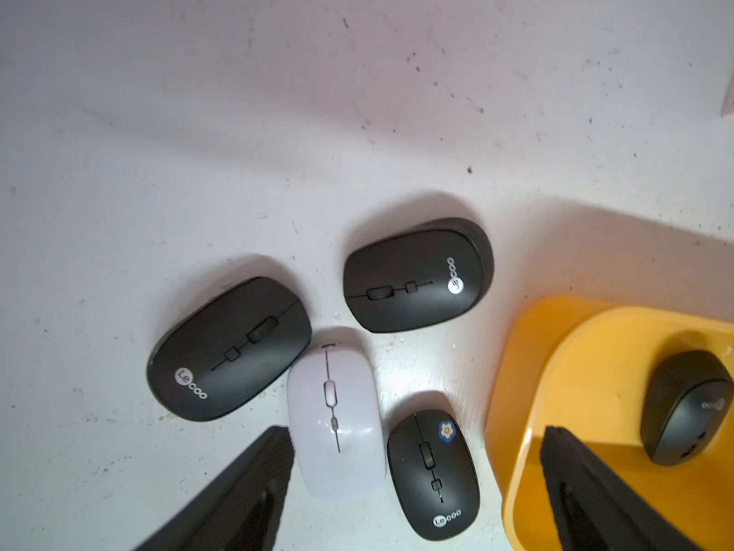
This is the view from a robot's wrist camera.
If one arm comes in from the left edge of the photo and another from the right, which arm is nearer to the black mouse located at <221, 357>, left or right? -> Left
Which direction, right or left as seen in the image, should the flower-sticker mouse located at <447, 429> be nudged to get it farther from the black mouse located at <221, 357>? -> Right
